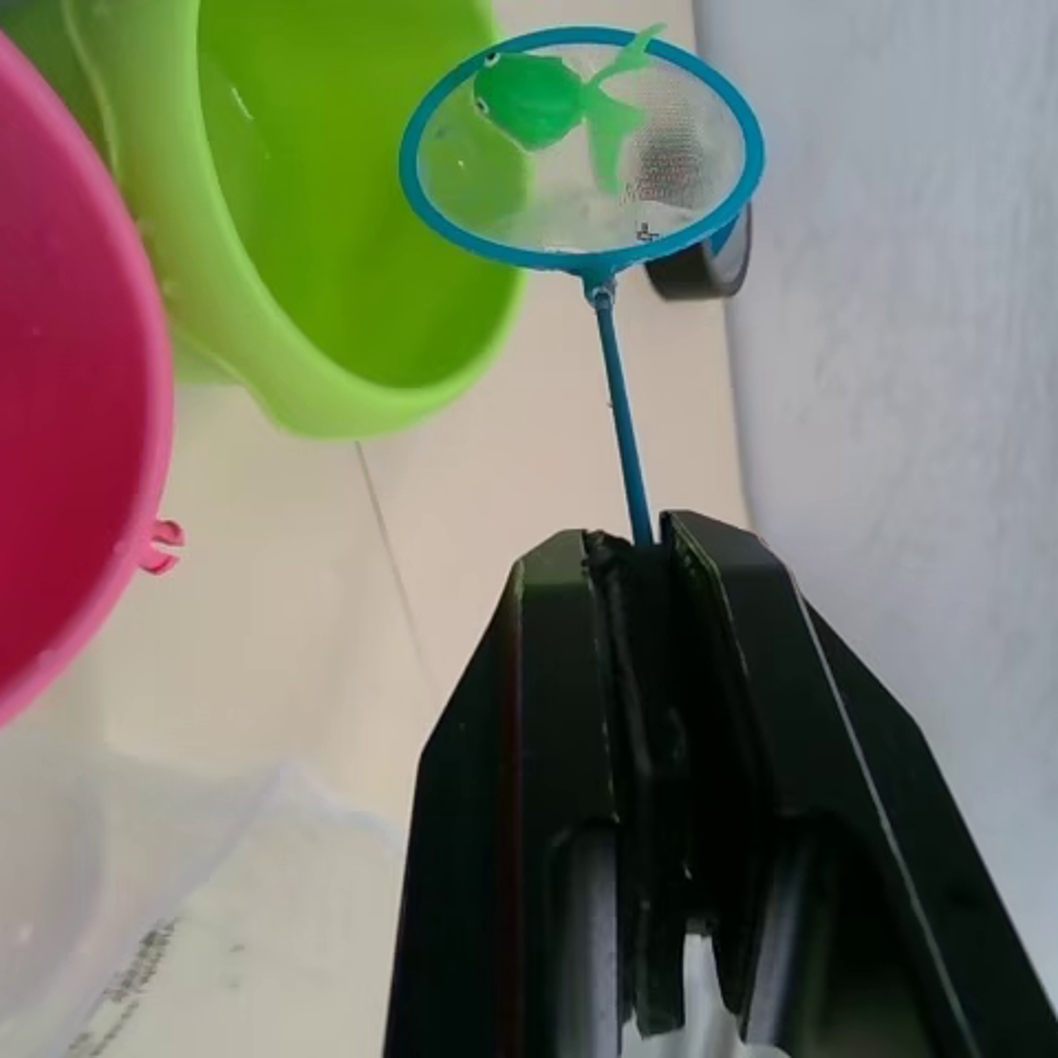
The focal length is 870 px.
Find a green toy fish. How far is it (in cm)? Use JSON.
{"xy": [534, 98], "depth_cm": 18.4}
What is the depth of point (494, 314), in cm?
20.8
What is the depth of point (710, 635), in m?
0.068
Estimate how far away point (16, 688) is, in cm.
11.8
